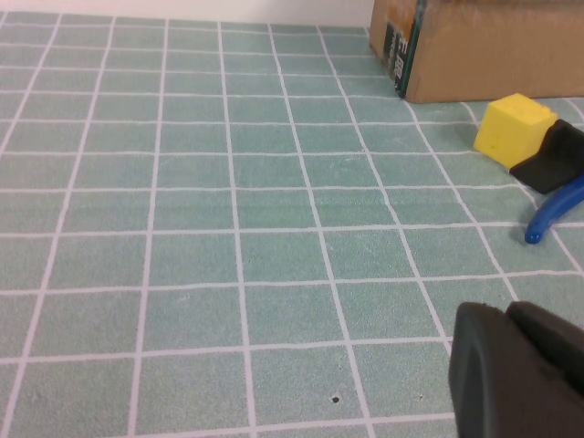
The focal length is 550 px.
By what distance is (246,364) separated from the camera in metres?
0.26

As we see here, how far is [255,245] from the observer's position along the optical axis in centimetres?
32.1

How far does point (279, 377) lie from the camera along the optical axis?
25.3 centimetres

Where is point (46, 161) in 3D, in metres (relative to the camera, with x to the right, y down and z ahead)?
(-0.165, -0.044, 0.378)

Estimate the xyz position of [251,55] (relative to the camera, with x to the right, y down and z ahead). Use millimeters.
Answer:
(-35, -164, 529)

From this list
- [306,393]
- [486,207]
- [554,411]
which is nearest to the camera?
[554,411]

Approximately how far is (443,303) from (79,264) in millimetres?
197

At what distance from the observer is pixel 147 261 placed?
0.31 meters

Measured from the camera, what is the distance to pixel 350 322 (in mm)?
279

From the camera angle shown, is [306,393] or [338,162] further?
[338,162]

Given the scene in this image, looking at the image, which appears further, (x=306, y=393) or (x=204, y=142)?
(x=204, y=142)

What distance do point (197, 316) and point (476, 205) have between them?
197 millimetres

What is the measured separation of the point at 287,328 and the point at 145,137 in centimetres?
20.6

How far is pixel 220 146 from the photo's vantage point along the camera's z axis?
15.84 inches

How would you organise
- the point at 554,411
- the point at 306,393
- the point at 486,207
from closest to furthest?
the point at 554,411 → the point at 306,393 → the point at 486,207

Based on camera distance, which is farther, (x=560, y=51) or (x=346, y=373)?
(x=560, y=51)

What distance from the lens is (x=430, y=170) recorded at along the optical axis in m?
0.39

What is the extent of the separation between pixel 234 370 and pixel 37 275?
12.3 cm

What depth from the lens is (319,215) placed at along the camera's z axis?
0.34m

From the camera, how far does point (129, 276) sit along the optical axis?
298 millimetres

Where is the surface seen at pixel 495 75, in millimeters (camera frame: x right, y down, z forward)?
(168, -123, 452)

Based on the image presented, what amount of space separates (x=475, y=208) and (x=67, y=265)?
25.0 centimetres

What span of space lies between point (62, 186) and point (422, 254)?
0.23 meters
